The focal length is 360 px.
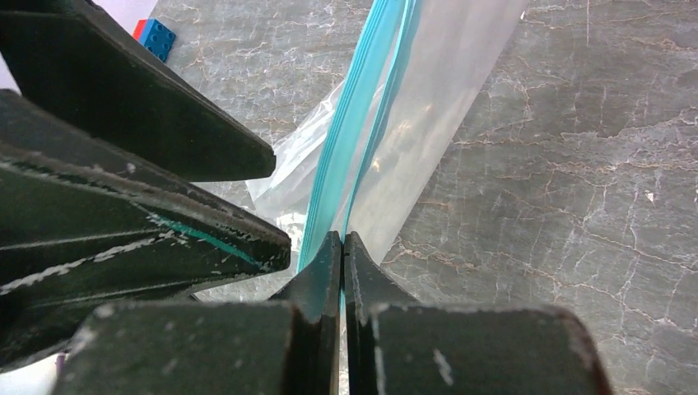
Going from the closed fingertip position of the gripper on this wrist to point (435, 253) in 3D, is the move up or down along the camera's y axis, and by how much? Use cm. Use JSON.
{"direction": "down", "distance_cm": 2.1}

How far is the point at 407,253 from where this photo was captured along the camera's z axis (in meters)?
0.26

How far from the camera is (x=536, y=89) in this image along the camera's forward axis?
0.25 m

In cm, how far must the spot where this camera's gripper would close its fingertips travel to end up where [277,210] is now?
18.1

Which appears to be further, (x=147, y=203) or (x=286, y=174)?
(x=286, y=174)

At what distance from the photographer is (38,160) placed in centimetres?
6.4

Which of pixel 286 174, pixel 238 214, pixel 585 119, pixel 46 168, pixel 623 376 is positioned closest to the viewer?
pixel 46 168

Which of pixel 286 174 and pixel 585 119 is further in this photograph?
pixel 286 174

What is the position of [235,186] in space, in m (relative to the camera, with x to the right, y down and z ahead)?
(-0.110, -0.012, 0.351)

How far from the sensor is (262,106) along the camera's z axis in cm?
36.5

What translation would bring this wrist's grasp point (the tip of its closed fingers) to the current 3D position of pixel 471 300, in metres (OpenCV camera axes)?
(0.082, 0.050, 0.081)

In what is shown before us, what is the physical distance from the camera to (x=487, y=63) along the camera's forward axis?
26.8 centimetres

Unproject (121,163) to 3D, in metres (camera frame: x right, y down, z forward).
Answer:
(-0.050, -0.008, 0.079)

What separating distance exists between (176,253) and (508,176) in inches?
8.48

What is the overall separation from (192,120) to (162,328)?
112mm

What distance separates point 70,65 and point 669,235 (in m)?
0.28

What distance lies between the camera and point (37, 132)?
6.7 cm

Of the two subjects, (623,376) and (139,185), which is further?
(623,376)

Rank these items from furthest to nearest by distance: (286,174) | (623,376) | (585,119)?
(286,174) → (585,119) → (623,376)

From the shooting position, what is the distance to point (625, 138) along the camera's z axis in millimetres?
216

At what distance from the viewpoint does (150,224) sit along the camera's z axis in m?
0.08

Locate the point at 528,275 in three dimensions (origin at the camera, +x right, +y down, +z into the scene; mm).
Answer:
(112, 48, 220)

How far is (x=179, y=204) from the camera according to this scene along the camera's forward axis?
85mm

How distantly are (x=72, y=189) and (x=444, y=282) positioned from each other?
21.7 centimetres

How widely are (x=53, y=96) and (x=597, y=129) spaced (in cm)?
27.8

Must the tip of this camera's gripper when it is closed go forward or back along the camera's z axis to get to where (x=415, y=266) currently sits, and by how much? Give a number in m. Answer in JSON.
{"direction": "forward", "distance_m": 0.103}

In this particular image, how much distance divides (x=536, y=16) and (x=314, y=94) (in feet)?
0.63
